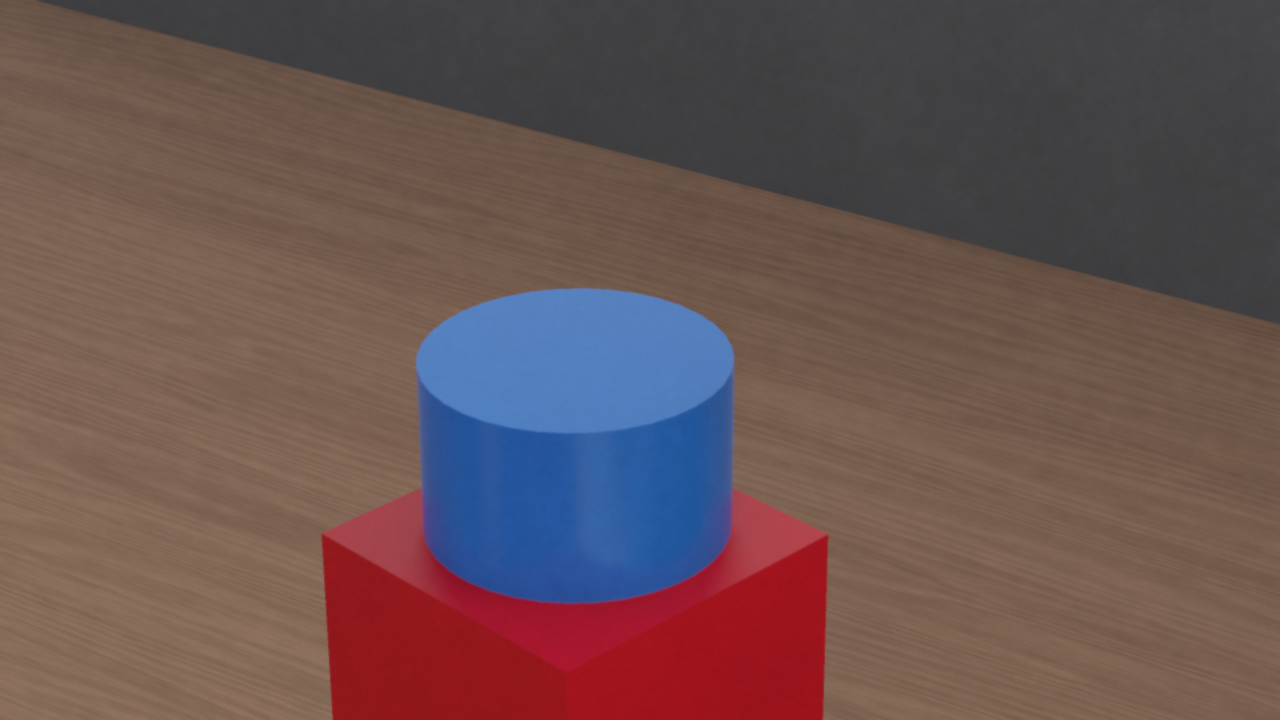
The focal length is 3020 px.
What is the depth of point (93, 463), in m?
0.82
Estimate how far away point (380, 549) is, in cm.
39.2
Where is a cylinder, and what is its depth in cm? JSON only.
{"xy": [576, 444], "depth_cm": 37.0}
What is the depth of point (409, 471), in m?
0.82
